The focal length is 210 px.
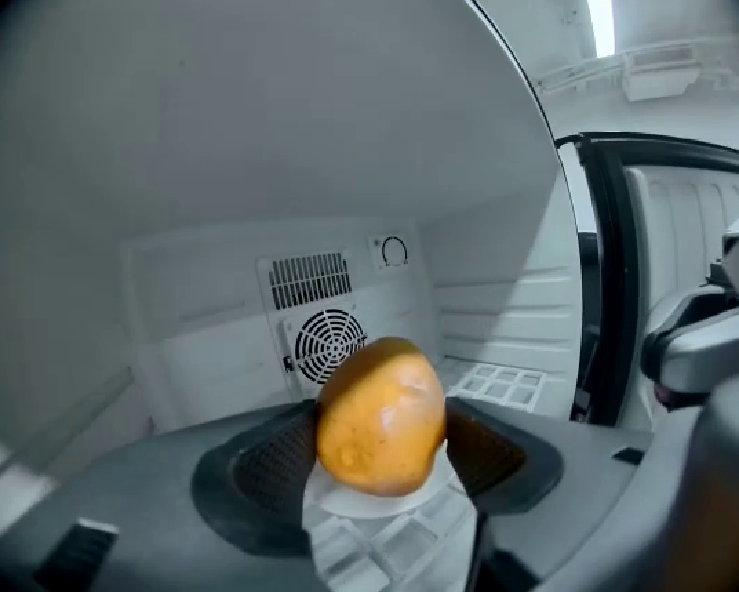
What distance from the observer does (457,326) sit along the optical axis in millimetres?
287

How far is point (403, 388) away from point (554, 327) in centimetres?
21.8

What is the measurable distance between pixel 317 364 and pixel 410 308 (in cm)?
15.2

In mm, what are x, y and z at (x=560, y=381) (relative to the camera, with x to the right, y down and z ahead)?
(226, 103, 182)

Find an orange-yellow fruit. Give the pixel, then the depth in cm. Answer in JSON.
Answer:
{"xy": [381, 417], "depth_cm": 7.4}

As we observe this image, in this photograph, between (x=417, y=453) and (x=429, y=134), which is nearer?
(x=417, y=453)

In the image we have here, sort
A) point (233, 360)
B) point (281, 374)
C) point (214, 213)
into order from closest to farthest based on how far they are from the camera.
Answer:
1. point (214, 213)
2. point (233, 360)
3. point (281, 374)

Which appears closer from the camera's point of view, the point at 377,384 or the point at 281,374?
the point at 377,384

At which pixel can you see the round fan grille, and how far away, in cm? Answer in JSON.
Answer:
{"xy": [330, 345], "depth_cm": 21.1}

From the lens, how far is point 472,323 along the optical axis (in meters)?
0.27

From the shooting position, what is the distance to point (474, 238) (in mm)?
236

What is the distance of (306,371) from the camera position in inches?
7.77

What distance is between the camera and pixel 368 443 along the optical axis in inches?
2.85

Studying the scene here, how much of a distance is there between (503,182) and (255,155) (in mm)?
211

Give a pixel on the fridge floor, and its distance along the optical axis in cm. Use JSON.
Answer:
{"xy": [502, 387], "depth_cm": 20.2}

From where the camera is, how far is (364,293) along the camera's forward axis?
0.815ft

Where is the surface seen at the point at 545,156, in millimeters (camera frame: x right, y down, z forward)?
(147, -119, 122)

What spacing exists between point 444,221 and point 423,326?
15.6cm

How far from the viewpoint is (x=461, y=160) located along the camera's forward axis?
131 mm

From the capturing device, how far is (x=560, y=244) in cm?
16.3
